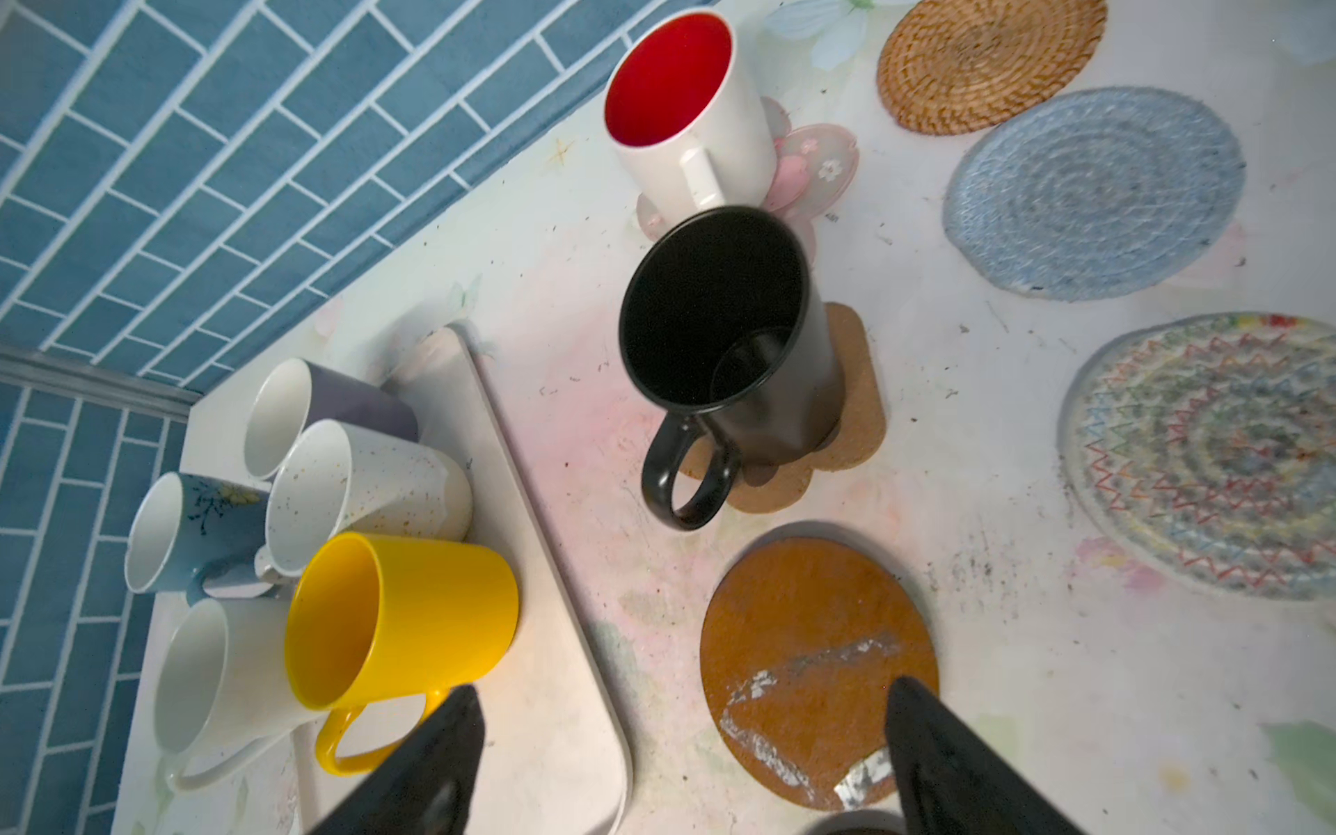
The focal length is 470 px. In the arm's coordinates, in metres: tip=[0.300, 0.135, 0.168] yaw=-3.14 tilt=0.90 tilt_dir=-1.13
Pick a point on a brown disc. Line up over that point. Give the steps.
Brown disc: pixel (817, 664)
Where the gripper would land: (825, 646)
Offset right in the image ≈ -0.005 m
Offset up in the image ≈ -0.008 m
Image right, in the arm's axes = (cos(yaw), sin(yaw)) = (cos(-3.14), sin(-3.14)) = (-1.000, -0.002)
Image up, in the arm's axes = (-sin(yaw), cos(yaw)) = (0.002, -1.000)
Move = offset right * image right + offset up * image up = -0.005 * (-1.000, -0.002) + (-0.008) * (0.002, -1.000) = (0.005, 0.008) m
Target = tip + move = (0.300, 0.135) + (0.005, 0.008) = (0.305, 0.143) m
Length of the move = sqrt(0.005^2 + 0.008^2) = 0.009 m
Lined up before moving (within 0.02 m)? 0.009 < 0.02, so yes
